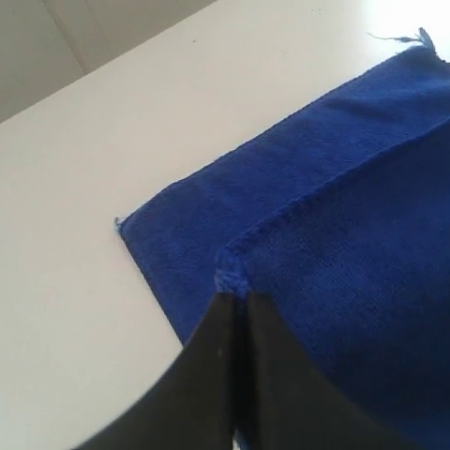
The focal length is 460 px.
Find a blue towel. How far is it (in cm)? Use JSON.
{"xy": [175, 234], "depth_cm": 33.3}
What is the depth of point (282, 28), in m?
0.451
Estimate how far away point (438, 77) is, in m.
0.369
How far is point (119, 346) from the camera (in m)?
0.299
